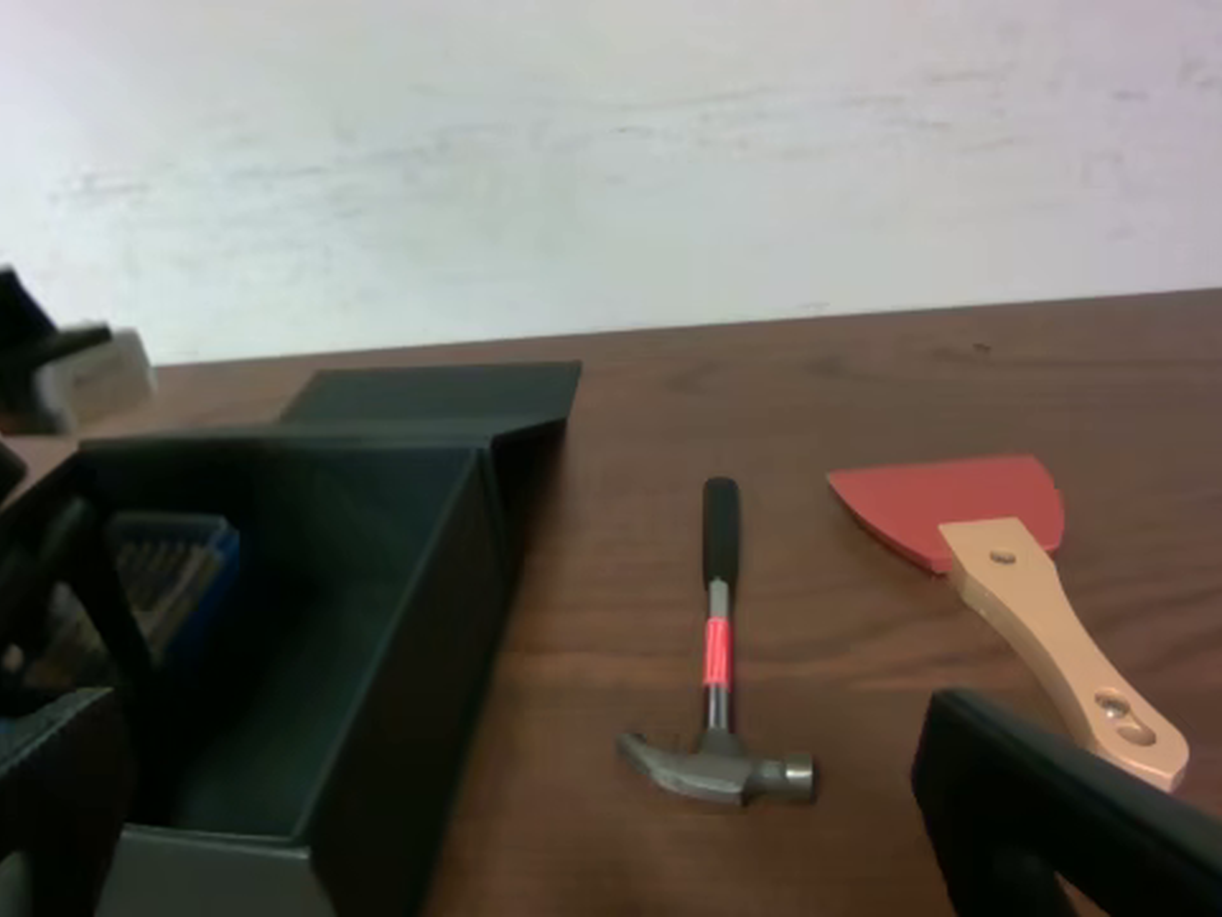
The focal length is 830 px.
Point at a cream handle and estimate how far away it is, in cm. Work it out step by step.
Location: (1009, 584)
Edge pixels: (962, 523), (1172, 785)
Span in pixels = √((1172 − 962)² + (785 − 523)²) = 336 px
Real span ≈ 12.6 cm
Distance = focal length × real span / span in pixels = 830 × 12.6 / 336 = 31.1 cm
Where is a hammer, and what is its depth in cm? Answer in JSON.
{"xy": [714, 775], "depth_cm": 26.8}
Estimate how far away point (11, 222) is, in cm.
63.0
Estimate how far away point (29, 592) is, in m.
0.222
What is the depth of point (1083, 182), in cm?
51.7
